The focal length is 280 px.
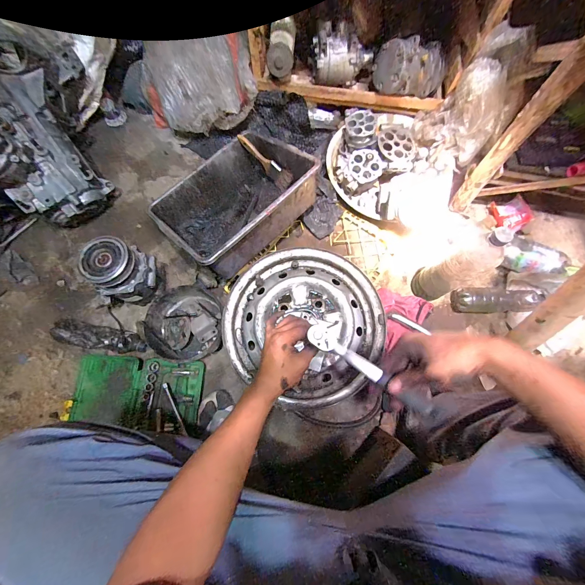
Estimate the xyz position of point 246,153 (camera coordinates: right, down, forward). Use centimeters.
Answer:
(-13.5, -40.9, 82.5)

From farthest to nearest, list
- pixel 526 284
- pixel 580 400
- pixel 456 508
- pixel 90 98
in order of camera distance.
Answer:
pixel 90 98 > pixel 526 284 > pixel 456 508 > pixel 580 400

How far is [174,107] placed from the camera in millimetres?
858

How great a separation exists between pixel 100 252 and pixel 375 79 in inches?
33.99

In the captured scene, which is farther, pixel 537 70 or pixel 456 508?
pixel 537 70

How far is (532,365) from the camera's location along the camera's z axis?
299 millimetres

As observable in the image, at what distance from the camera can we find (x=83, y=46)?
0.784m

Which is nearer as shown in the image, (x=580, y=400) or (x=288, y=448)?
(x=580, y=400)

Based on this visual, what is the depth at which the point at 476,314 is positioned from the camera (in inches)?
30.05

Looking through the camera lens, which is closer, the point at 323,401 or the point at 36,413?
the point at 323,401

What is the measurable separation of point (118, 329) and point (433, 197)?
976 millimetres

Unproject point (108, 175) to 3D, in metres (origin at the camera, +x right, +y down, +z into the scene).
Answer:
(-0.587, -0.373, 0.895)

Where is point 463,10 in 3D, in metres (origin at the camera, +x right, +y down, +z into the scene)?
(0.404, -0.666, 0.662)

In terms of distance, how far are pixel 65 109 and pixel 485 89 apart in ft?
3.768

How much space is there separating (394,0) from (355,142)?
1.120ft

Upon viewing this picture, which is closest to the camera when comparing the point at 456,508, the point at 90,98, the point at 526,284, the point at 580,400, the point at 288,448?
the point at 580,400

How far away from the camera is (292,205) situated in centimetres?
71.3

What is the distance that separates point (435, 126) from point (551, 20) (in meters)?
0.291

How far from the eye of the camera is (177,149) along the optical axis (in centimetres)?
94.4

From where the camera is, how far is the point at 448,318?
2.485 feet

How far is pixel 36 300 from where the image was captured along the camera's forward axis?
773 mm

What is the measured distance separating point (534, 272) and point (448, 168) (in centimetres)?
37.0

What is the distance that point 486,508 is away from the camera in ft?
1.118
